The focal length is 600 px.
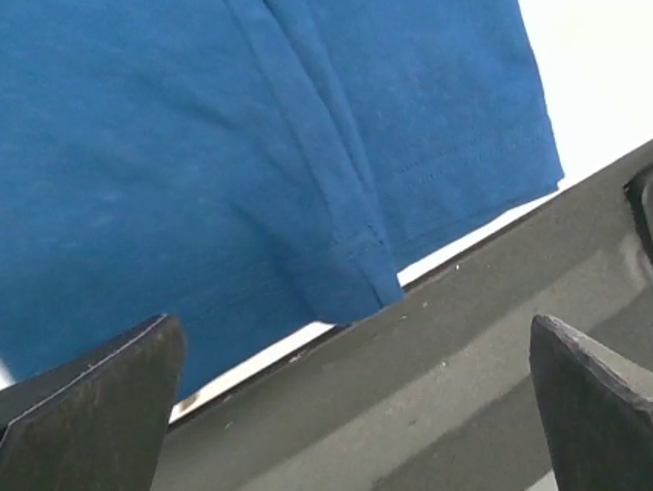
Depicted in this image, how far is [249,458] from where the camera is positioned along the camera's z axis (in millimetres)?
215

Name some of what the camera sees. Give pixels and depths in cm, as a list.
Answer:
- black mounting rail (469, 381): 24.1 cm

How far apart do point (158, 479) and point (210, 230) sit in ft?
0.280

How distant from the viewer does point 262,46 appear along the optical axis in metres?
0.186

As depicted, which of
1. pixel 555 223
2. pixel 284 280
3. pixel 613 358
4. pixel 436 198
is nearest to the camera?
pixel 613 358

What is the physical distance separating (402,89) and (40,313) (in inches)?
5.43

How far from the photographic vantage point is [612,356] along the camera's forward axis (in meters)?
0.109

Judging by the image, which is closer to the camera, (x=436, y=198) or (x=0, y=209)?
(x=0, y=209)

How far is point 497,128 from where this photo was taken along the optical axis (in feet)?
0.740

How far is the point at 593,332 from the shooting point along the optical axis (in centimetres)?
25.9

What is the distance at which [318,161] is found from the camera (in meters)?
0.185

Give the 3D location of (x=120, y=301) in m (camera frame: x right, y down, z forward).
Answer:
(-0.063, 0.017, 0.191)

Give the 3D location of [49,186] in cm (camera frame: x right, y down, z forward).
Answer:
(-7.9, -1.7, 18.0)

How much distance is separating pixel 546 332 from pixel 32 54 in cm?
15.4

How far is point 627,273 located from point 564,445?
171 millimetres

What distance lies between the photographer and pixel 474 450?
0.808 feet

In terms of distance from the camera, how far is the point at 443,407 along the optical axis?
0.239 metres

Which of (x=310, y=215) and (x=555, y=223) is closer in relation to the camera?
(x=310, y=215)
